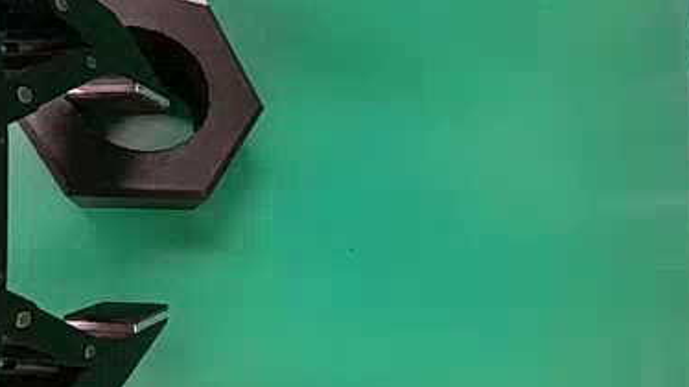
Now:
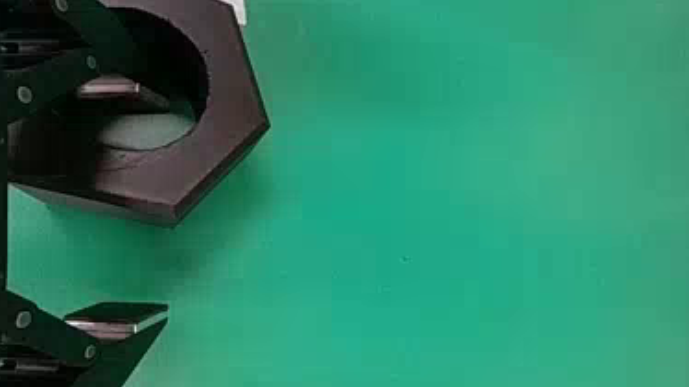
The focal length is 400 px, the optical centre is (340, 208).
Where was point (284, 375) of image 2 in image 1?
[235, 353]
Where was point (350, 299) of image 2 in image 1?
[299, 286]
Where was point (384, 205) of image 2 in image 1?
[334, 201]
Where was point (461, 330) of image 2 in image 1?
[403, 317]
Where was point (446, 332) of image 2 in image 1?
[389, 318]
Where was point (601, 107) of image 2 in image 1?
[546, 114]
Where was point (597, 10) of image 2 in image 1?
[547, 23]
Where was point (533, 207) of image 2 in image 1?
[476, 205]
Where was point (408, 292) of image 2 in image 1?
[353, 281]
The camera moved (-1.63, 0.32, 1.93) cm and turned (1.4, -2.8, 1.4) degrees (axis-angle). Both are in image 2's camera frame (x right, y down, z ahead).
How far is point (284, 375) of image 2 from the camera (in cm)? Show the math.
Same point in image 1: (235, 353)
Lens distortion: small
Without the rotation = (235, 353) rotated by (-1.4, 2.8, -1.4) degrees = (258, 365)
Disparity in x = 258 - 284 = -26 px
Pixels from centre = 258 - 340 = -82 px
Depth = (focal length · move right - pixels from centre · move ahead) / disparity = (400 · (-1.63) - (-82) · 1.93) / (-26) = (-652 - (-158.26)) / (-26) = -493.74 / (-26) = 19.0 cm
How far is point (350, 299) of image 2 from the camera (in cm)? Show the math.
Same point in image 1: (299, 286)
Lens distortion: small
Without the rotation = (299, 286) rotated by (-1.4, 2.8, -1.4) degrees = (321, 297)
Disparity in x = 321 - 350 = -29 px
Pixels from centre = 321 - 340 = -19 px
Depth = (focal length · move right - pixels from centre · move ahead) / disparity = (400 · (-1.63) - (-19) · 1.93) / (-29) = (-652 - (-36.67)) / (-29) = -615.33 / (-29) = 21.2 cm
